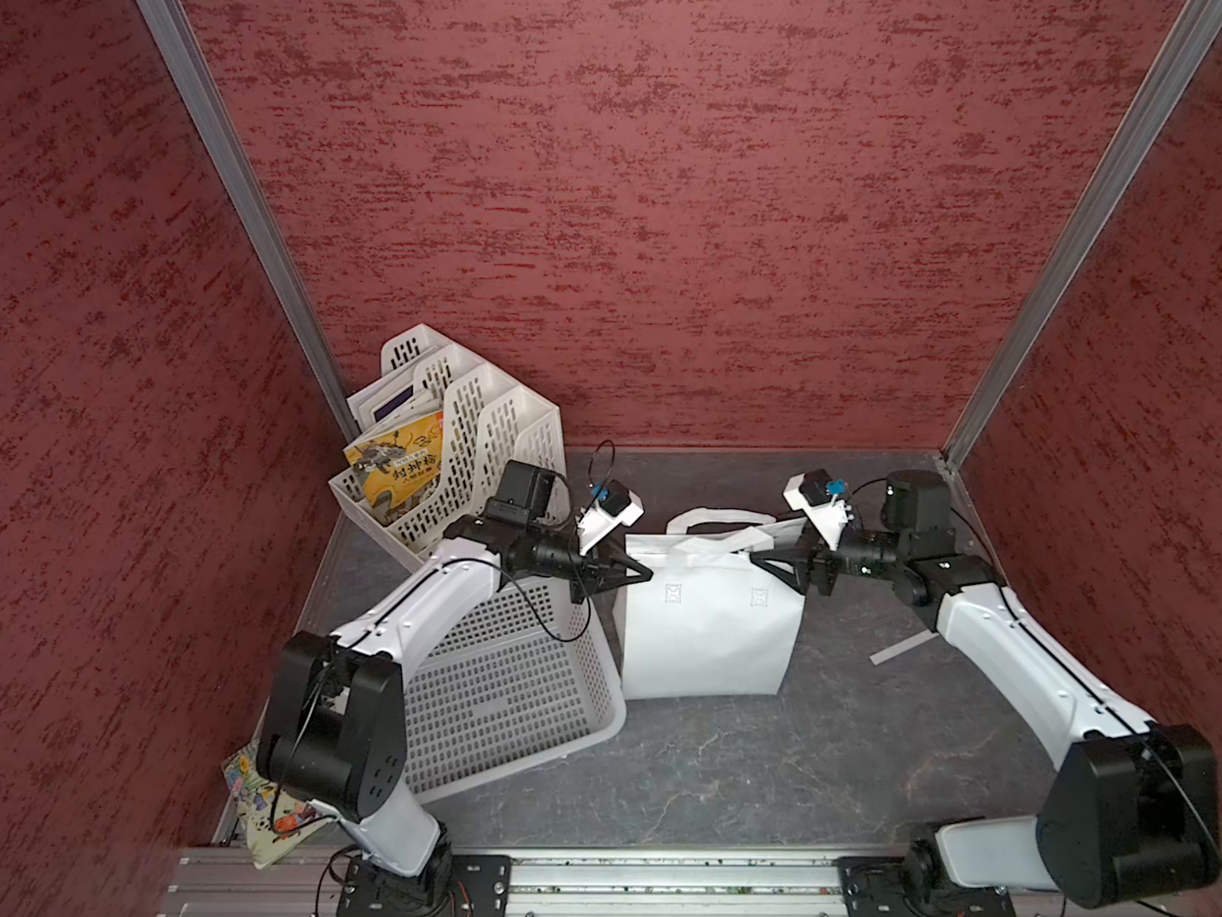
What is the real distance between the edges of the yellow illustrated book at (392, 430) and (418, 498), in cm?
13.5
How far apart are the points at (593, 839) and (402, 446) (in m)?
0.630
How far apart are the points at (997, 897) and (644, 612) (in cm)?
54.6
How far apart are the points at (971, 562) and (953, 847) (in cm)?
29.4
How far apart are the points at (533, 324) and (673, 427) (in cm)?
34.5
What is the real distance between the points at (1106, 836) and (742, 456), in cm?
87.9
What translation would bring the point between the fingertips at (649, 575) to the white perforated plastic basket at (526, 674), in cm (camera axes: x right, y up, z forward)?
-18.1, -16.3, 13.3
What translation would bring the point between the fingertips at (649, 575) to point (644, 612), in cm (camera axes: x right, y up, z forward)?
-0.6, -5.0, 1.1
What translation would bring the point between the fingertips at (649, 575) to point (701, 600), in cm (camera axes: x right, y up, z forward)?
6.8, -3.4, 0.8
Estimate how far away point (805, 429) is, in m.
1.236
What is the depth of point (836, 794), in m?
0.830
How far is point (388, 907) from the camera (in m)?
0.738
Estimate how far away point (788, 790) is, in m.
0.834
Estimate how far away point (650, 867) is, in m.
0.781
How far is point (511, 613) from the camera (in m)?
0.938
